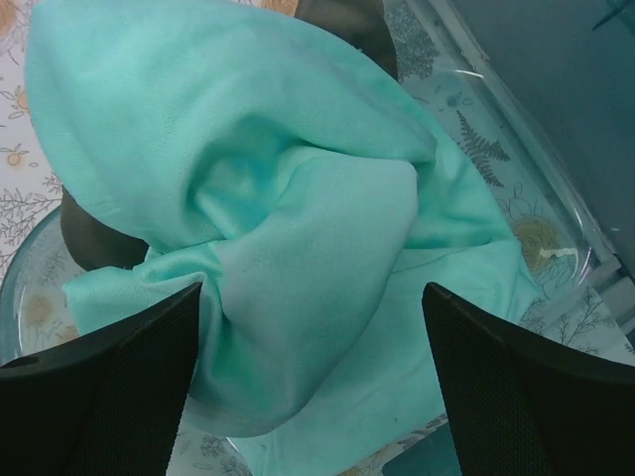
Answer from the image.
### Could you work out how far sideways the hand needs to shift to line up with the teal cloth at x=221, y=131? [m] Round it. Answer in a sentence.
The horizontal offset in the image from the tool tip to the teal cloth is 0.03 metres left.

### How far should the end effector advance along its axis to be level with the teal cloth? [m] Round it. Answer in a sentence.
Counting only the direction the gripper points, the teal cloth is ahead of the jaw tips by 0.04 metres.

